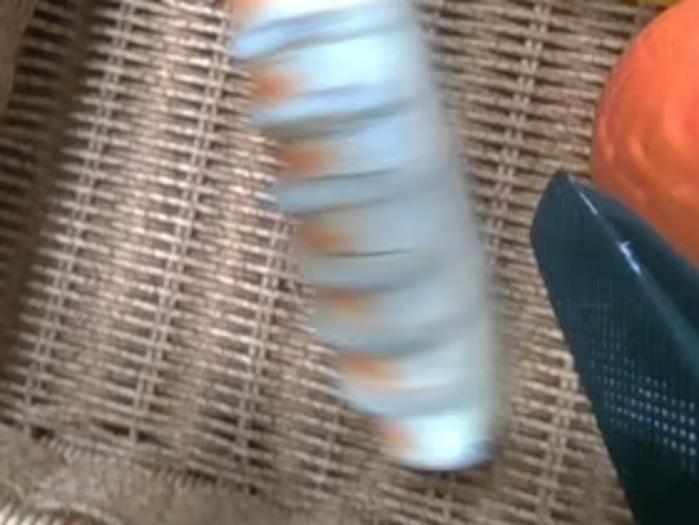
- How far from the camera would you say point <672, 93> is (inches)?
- Approx. 7.3in
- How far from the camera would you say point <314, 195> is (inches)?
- Approx. 7.3in
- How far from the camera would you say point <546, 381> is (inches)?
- Approx. 9.5in
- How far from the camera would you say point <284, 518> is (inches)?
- Approx. 8.5in
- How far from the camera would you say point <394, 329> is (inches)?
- Approx. 7.5in
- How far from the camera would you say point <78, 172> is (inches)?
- Approx. 8.9in
